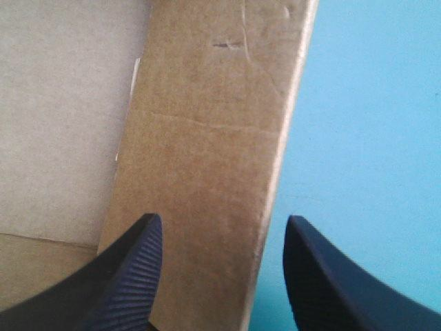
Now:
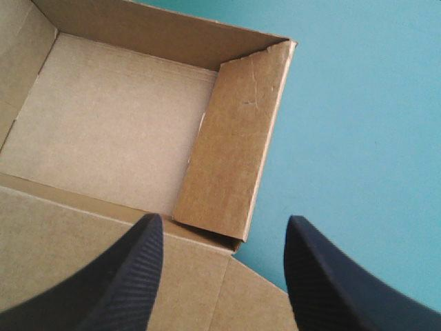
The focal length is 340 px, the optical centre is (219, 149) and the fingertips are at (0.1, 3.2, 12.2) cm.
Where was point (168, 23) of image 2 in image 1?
out of view
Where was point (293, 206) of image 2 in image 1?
[302, 209]
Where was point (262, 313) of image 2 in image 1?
out of view
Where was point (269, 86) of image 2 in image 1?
[277, 5]
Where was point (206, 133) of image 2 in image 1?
[144, 104]
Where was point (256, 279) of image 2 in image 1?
out of view
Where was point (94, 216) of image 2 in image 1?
out of view
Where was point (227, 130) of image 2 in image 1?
[185, 107]
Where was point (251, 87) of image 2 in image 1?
[232, 6]
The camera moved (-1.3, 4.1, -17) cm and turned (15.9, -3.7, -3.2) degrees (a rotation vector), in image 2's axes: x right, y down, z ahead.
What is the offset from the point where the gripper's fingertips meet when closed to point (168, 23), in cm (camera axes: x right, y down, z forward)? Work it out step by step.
Match in image 1: out of view, so can't triangulate
Estimated depth ≈ 32.7 cm
Right of the camera = (x - centre x) * depth / focal length = (168 - 219) * 32.7 / 340 = -4.9 cm
Down from the camera = (y - centre y) * depth / focal length = (23 - 149) * 32.7 / 340 = -12.1 cm
Offset = (right, down, depth) - fingertips = (-4.9, -12.1, 32.7) - (0.1, 3.2, 12.2) = (-5.0, -15.3, 20.5) cm
Would the fingertips close on that exact spot? no
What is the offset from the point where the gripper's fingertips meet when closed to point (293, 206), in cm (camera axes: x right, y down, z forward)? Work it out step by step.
Match in image 1: (302, 209)
Lens distortion: small
With the camera's turn undone = (302, 209) rotated by (-15.9, 3.7, 3.2) degrees = (328, 322)
Disparity in y = 322 - 206 = 116 px
Pixels from centre = 322 - 149 = 173 px
Depth = (focal length * move down - pixels from centre * move ahead) / disparity = (340 * 4.1 - 173 * (-17)) / 116 = (1394 - (-2941)) / 116 = 4335 / 116 = 37.4 cm
Right of the camera = (x - centre x) * depth / focal length = (293 - 219) * 37.4 / 340 = 8.1 cm
Down from the camera = (y - centre y) * depth / focal length = (206 - 149) * 37.4 / 340 = 6.3 cm
Offset = (right, down, depth) - fingertips = (8.1, 6.3, 37.4) - (0.1, 3.2, 12.2) = (8.0, 3.1, 25.2) cm
Would the fingertips close on that exact spot? no
